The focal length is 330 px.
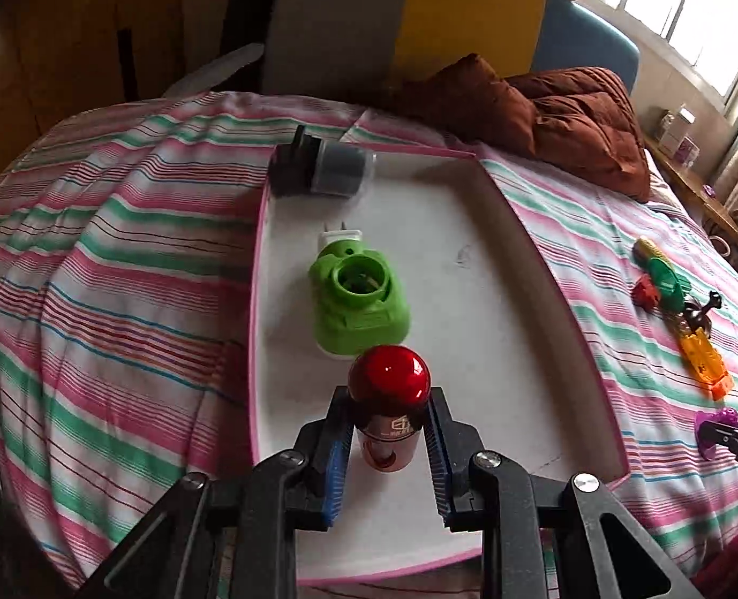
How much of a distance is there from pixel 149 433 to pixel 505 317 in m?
0.233

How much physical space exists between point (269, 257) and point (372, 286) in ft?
0.283

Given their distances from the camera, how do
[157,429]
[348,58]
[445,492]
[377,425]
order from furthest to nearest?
1. [348,58]
2. [157,429]
3. [377,425]
4. [445,492]

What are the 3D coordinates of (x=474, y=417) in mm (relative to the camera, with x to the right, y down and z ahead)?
(58, 65, 168)

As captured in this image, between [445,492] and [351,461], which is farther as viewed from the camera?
[351,461]

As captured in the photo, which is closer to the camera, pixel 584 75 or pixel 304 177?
pixel 304 177

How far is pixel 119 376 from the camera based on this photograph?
0.514 feet

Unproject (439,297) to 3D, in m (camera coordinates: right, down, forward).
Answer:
(0.047, -0.001, 0.215)

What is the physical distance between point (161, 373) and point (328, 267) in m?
0.116

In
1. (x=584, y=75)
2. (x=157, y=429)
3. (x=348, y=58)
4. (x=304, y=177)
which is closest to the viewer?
(x=157, y=429)

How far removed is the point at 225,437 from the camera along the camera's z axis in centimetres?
14.4

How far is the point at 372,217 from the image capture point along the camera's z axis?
9.99 inches

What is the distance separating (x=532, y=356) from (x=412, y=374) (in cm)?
13.5

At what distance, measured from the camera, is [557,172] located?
386mm

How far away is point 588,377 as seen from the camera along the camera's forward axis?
16.6 cm

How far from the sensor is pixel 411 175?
0.292m

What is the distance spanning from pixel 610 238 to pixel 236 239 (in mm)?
409

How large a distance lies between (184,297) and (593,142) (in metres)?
0.529

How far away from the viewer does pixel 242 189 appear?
0.871 ft

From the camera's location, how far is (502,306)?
0.217m

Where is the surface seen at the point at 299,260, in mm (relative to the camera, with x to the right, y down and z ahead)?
(-47, -26, 218)

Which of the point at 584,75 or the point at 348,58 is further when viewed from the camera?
the point at 348,58

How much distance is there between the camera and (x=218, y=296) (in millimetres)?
200
